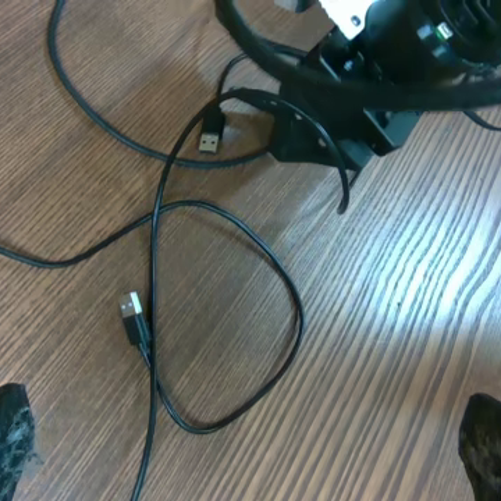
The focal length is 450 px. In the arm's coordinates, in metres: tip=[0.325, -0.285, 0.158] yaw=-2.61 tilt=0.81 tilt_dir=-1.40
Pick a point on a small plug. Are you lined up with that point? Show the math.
Small plug: pixel (134, 323)
Spot straight below the gripper: (141, 394)
Offset right in the picture ≈ -0.008 m
Offset up in the picture ≈ 0.038 m
Picture right, in the arm's axes = (cos(yaw), sin(yaw)) = (cos(-2.61), sin(-2.61)) = (-0.862, -0.507)
Picture up, in the arm's axes = (-sin(yaw), cos(yaw)) = (0.507, -0.862)
Move = offset right · picture right + offset up · picture up = -0.008 · (-0.862, -0.507) + 0.038 · (0.507, -0.862) = (0.026, -0.029) m
Goal = tip + move = (0.325, -0.285) + (0.026, -0.029) = (0.351, -0.314) m
Length of the move = √(0.026² + (-0.029)²) = 0.039 m
Lined up (within 0.02 m)? 0.039 ≥ 0.02, so no
